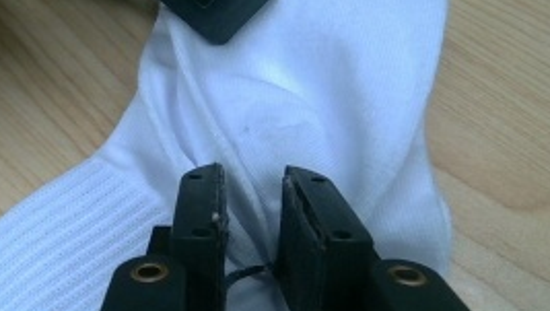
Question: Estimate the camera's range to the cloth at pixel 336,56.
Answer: Roughly 0.110 m from the viewpoint.

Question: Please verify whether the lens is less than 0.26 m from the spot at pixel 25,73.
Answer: yes

